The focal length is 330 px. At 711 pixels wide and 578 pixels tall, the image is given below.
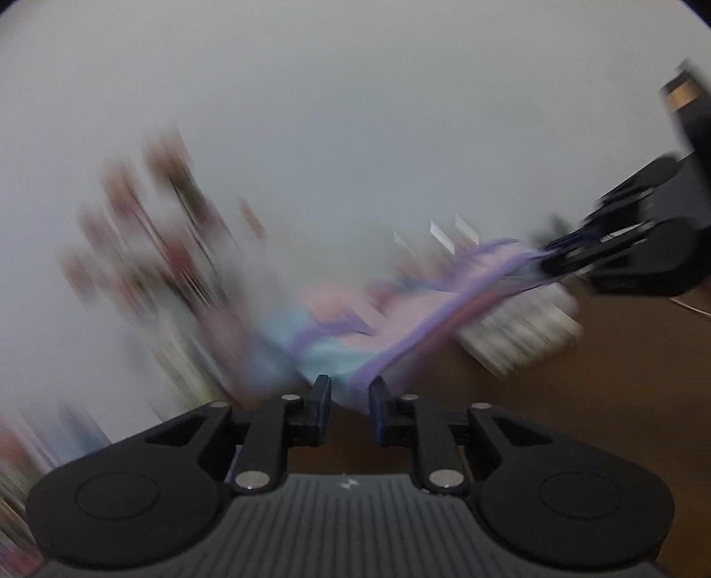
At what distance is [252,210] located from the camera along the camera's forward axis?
0.743m

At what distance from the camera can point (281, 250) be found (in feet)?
2.535

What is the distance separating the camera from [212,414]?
3.39 inches

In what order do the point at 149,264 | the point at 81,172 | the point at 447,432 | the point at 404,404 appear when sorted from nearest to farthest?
the point at 447,432 < the point at 404,404 < the point at 149,264 < the point at 81,172

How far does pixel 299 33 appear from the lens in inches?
24.47

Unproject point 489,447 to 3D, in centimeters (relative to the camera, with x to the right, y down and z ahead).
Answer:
(3.4, 3.6, 7.1)

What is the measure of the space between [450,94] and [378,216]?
37.1cm

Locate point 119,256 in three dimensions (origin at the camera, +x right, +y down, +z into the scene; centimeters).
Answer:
(-50.4, -9.9, 59.2)

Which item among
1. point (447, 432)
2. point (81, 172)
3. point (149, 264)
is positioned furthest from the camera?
point (81, 172)

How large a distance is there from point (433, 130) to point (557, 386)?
0.622 metres

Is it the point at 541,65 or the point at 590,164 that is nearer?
the point at 541,65

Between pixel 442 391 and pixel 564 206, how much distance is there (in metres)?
0.637

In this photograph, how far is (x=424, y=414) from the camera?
0.091m

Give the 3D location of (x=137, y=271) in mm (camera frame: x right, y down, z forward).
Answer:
(-452, -64, 597)

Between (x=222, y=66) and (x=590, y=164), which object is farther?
(x=590, y=164)

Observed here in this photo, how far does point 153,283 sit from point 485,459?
696 mm

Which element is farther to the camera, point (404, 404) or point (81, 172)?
point (81, 172)

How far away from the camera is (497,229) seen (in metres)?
0.776

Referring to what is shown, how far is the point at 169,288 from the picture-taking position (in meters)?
0.592

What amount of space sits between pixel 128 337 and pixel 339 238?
656 mm

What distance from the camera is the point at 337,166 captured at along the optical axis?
727mm

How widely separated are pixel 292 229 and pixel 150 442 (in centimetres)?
72.6

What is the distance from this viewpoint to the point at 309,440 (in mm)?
94
